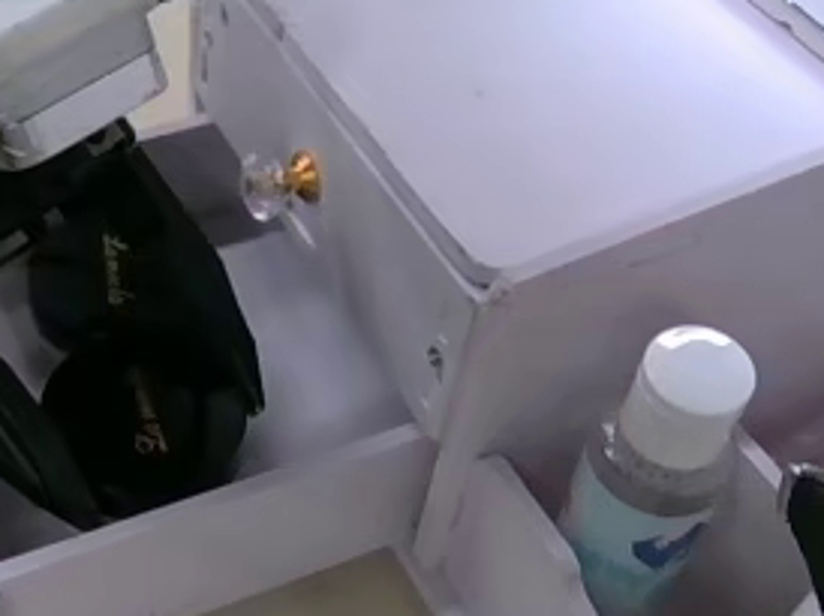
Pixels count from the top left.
Q: Ignore everything else; how wide is the white cap at (690, 395)? Give it in inches.
A: 0.8 in
Q: Please report the distance between the lens and the drawer at (257, 88). Give it in inches.
A: 12.7 in
Q: depth of the white cap at (690, 395)
Give it in inches.
A: 9.3 in
